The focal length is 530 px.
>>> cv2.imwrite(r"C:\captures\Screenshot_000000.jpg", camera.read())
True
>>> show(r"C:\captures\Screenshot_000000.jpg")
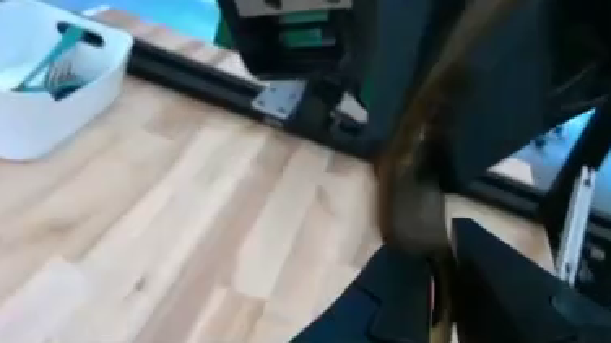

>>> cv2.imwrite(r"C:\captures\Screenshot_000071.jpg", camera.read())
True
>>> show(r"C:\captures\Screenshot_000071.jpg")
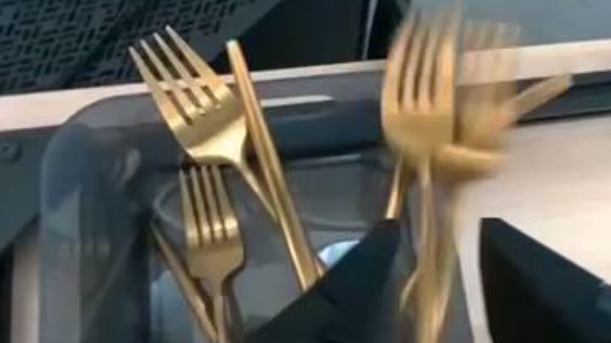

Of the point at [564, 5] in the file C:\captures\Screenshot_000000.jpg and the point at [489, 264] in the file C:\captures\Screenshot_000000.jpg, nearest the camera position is the point at [489, 264] in the file C:\captures\Screenshot_000000.jpg.
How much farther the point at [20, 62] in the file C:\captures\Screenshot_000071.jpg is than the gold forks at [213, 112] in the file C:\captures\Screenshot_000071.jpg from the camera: 0.394m.
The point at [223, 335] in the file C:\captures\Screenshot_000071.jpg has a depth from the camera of 0.238m.
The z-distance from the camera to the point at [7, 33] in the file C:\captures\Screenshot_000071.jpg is 0.593m.
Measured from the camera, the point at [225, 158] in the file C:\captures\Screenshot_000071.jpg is 0.195m away.
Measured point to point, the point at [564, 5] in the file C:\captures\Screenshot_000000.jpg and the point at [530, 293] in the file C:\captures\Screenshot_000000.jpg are 0.067m apart.
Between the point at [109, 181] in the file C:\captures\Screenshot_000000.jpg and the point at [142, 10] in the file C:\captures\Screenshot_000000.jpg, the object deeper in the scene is the point at [142, 10] in the file C:\captures\Screenshot_000000.jpg.
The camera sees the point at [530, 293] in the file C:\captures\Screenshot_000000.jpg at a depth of 0.069m.
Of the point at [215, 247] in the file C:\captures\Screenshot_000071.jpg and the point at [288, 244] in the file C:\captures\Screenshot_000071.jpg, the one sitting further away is the point at [215, 247] in the file C:\captures\Screenshot_000071.jpg.
